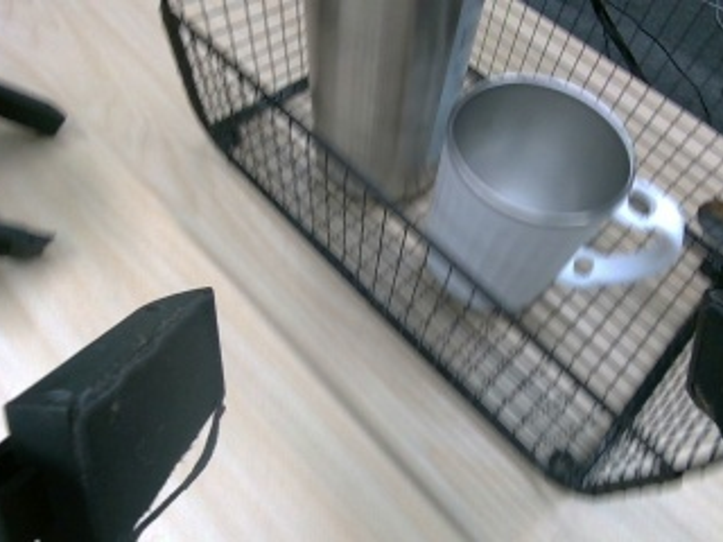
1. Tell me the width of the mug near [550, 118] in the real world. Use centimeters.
10.1 cm.
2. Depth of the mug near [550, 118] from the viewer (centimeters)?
24.9 cm.
